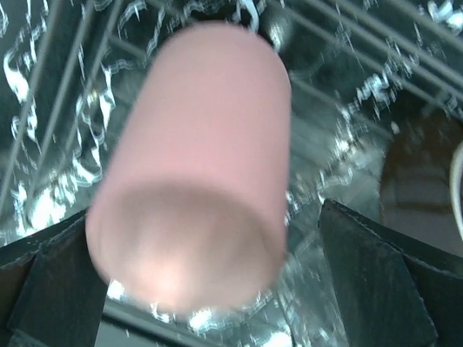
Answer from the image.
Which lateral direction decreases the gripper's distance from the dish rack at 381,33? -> Right
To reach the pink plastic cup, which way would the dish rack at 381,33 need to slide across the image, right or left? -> Left
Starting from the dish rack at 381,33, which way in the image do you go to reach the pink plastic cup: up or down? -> Down
